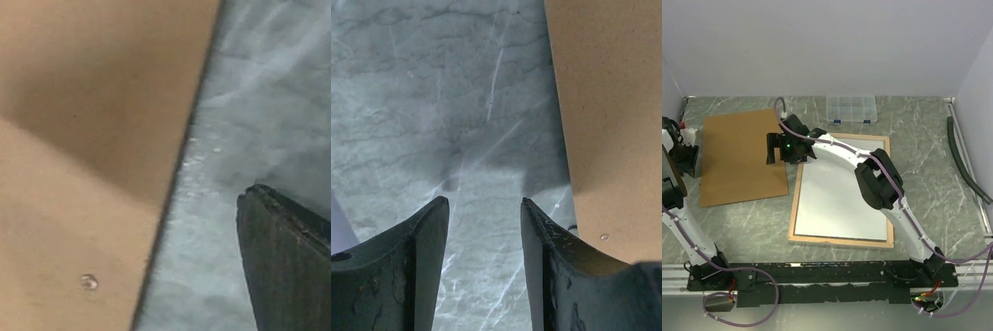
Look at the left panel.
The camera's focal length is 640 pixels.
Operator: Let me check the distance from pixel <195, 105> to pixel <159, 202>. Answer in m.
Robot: 0.029
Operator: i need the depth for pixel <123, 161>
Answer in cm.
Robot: 16.9
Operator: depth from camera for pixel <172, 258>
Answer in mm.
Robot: 173
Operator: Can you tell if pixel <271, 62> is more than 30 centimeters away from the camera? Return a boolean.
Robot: False
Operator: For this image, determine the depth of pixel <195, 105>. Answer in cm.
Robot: 15.6
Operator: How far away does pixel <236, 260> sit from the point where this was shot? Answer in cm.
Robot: 16.7
